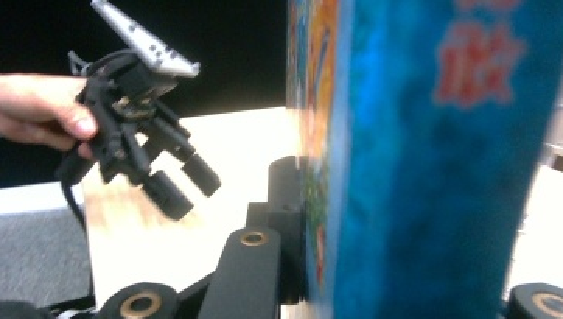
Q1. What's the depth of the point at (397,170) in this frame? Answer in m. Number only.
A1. 0.034

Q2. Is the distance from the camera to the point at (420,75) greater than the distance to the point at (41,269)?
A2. no

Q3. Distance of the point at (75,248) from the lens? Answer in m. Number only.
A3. 1.159

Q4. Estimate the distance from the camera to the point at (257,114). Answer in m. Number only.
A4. 0.653

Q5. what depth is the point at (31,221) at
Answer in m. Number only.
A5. 1.280

